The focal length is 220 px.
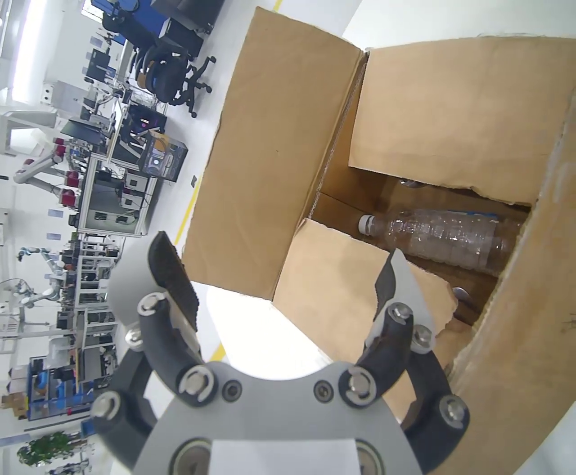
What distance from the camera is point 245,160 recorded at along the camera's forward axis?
0.24 metres

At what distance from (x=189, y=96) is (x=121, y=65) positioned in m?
2.78

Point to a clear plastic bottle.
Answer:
[446, 238]

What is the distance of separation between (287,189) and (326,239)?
78 mm

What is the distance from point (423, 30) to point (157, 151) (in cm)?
288.6

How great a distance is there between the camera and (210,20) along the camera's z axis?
8.616 ft

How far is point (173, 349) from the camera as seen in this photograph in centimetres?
7.0

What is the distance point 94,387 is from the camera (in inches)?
155.00

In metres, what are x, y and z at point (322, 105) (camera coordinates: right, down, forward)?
(0.045, -0.144, 0.225)

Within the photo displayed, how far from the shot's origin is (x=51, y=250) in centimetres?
446.9

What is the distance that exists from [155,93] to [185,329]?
334.0cm

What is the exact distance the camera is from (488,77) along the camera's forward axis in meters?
0.15

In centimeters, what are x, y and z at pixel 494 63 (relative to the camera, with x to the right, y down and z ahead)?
(16.2, -13.4, 14.1)

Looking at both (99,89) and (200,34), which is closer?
(200,34)

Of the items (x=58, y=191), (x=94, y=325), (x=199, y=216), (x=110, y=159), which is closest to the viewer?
(x=199, y=216)

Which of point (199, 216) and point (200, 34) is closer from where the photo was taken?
point (199, 216)

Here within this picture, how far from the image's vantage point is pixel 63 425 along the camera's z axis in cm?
401.2

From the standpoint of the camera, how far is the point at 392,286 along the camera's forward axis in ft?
0.32
